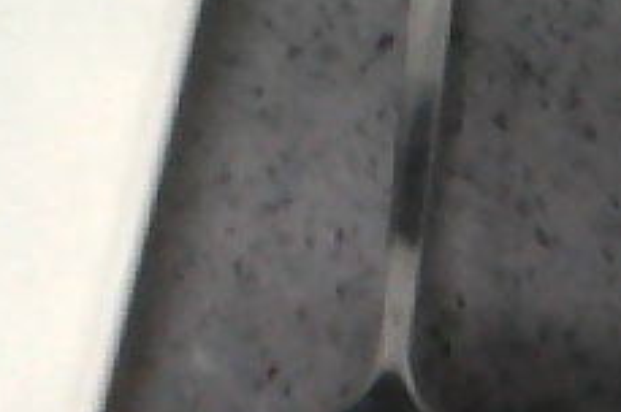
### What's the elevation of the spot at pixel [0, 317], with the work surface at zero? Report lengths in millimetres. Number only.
0

